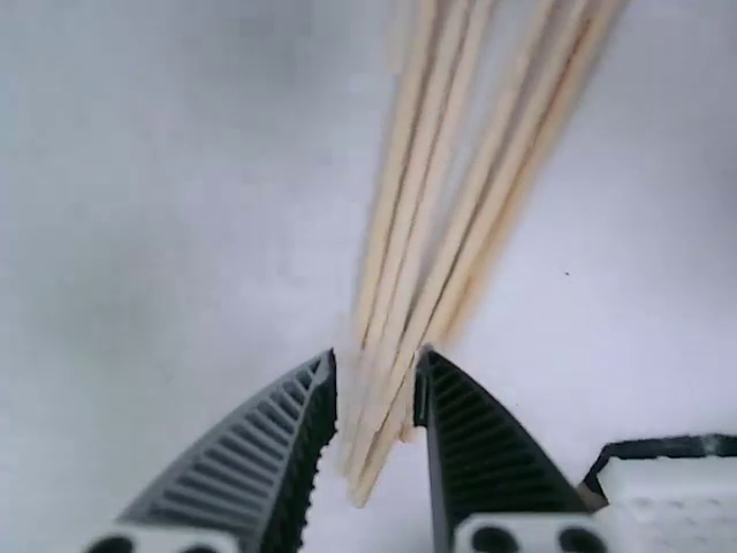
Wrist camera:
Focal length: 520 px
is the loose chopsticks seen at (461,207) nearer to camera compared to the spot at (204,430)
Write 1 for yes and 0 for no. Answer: 1
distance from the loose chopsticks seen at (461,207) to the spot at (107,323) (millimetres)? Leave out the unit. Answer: 125
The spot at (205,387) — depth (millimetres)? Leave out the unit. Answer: 184
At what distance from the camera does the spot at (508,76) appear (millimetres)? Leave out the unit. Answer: 142
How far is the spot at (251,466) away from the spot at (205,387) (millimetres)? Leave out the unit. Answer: 101
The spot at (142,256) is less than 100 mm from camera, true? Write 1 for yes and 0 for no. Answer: 0
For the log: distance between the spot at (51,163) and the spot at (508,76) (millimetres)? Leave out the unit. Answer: 140
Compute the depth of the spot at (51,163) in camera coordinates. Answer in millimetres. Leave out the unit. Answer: 163
